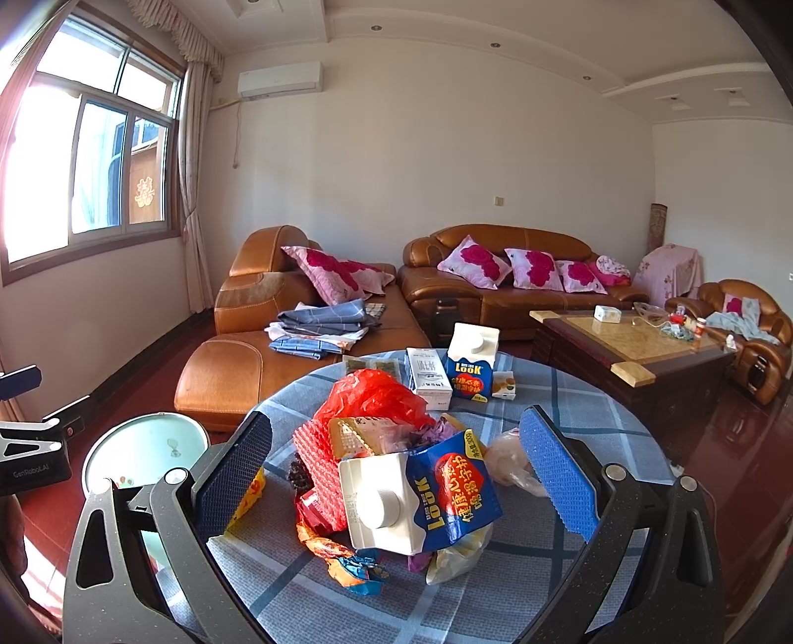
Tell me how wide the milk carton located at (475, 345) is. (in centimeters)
7.2 centimeters
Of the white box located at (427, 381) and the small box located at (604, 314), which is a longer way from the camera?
the small box
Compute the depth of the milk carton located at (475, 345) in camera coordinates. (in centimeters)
43.2 centimeters
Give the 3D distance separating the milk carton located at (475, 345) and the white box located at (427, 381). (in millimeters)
86 millimeters
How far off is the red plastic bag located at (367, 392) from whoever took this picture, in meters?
0.272 meters
